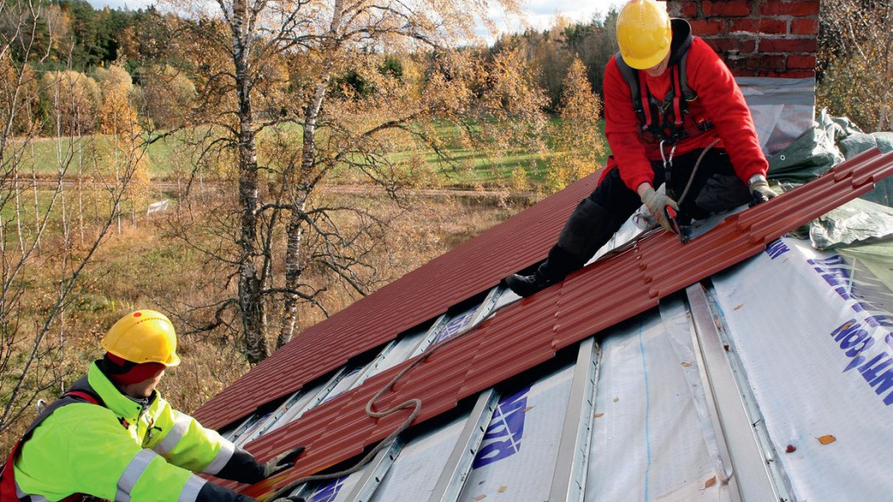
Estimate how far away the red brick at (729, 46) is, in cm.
505.9
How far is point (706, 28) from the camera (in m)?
5.098
